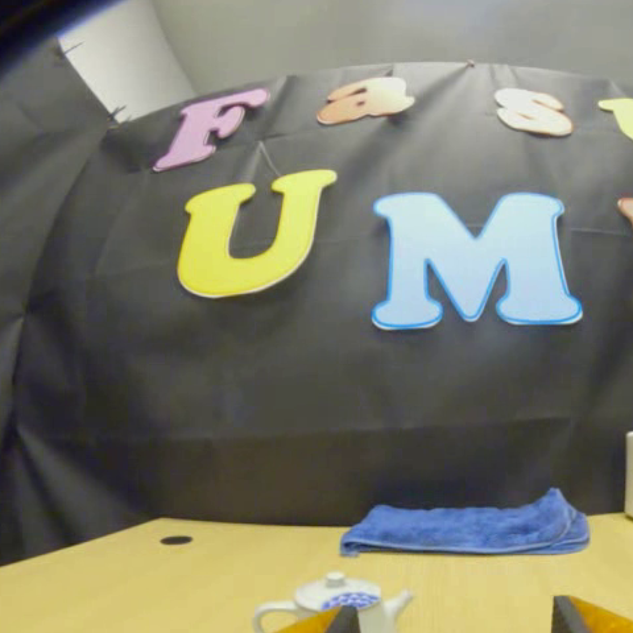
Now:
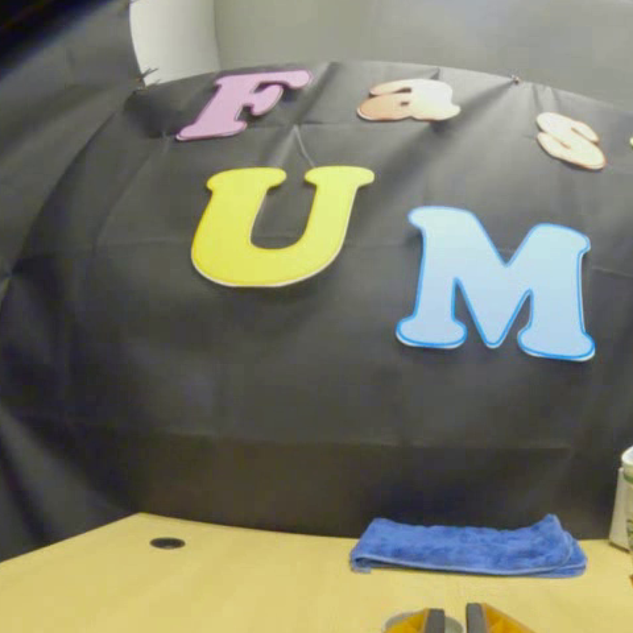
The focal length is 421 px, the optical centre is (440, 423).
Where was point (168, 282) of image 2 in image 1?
[159, 302]
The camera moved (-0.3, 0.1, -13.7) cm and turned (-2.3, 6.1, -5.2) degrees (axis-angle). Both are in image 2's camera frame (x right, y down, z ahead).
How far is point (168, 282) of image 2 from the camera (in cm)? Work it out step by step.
Same point in image 1: (159, 302)
Lens distortion: too large to triangulate
Estimated depth ≈ 65.6 cm
